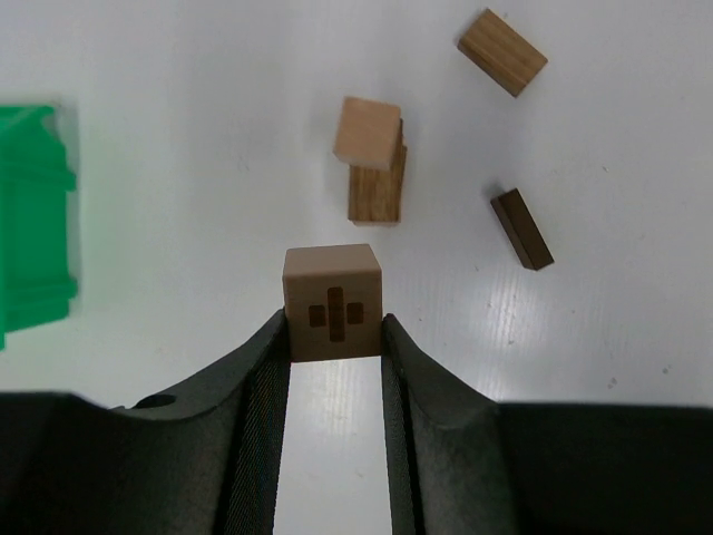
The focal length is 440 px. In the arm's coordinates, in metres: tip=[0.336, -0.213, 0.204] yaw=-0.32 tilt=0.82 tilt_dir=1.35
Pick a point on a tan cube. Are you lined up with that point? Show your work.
Tan cube: pixel (330, 283)
Where the gripper would land if lowered vertically: (337, 322)
Gap right in the image ≈ 0.000 m
Gap up in the image ≈ 0.015 m
Image right, in the arm's axes = (cos(yaw), sin(yaw)) = (cos(-0.32), sin(-0.32)) = (0.949, -0.315)
Image up, in the arm's axes = (-sin(yaw), cos(yaw)) = (0.315, 0.949)
Move = gap right * image right + gap up * image up = 0.000 * (0.949, -0.315) + 0.015 * (0.315, 0.949) = (0.005, 0.014) m
New position = tip + move = (0.336, -0.213) + (0.005, 0.014) = (0.341, -0.199) m
Length of the move = sqrt(0.005^2 + 0.014^2) = 0.015 m
Lined up (within 0.02 m)? 0.015 < 0.02, so yes
